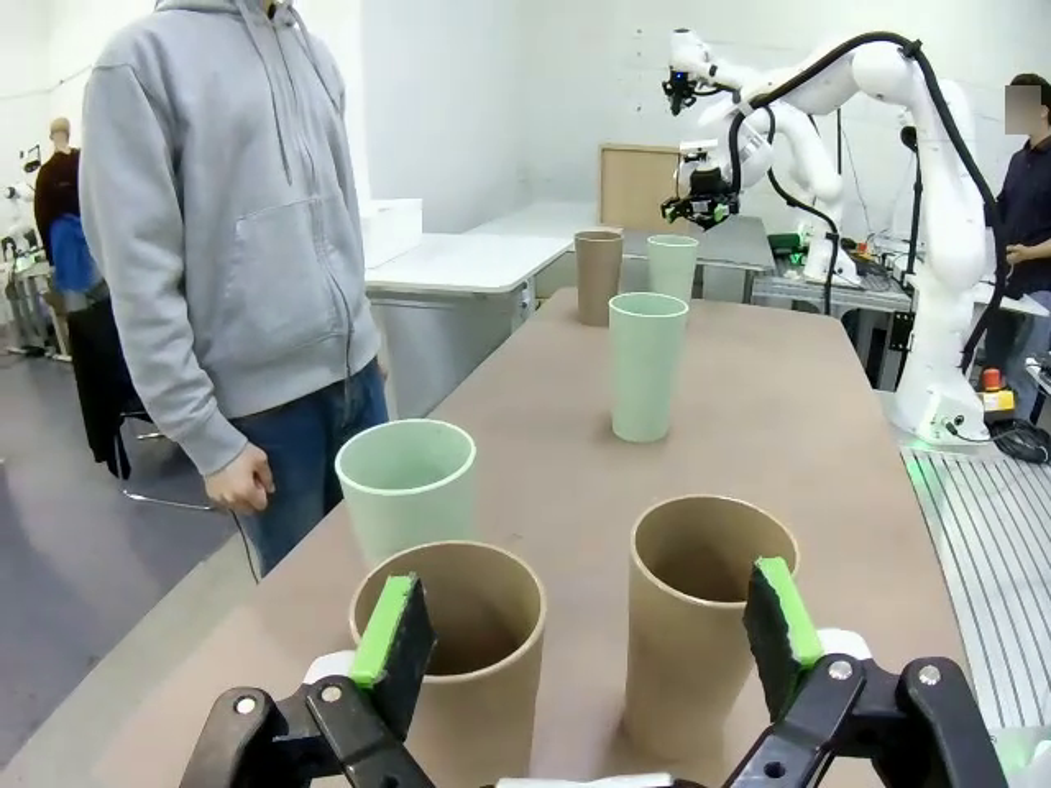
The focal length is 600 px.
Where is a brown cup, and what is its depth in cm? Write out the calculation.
Location: (600, 247)
Opposite edges: (578, 278), (619, 278)
Size in the image = 619 − 578 = 41 px
True size ≈ 7.2 cm
Depth = focal length × true size / size in the image = 600 × 7.2 / 41 = 105.4 cm
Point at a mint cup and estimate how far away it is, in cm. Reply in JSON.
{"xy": [406, 471], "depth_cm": 40.7}
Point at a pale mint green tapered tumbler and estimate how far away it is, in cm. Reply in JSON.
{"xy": [647, 320], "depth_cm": 60.1}
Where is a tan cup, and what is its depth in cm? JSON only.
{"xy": [698, 545], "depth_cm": 32.5}
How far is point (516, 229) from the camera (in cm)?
243.6
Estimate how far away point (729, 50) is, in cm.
296.2
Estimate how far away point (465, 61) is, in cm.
261.5
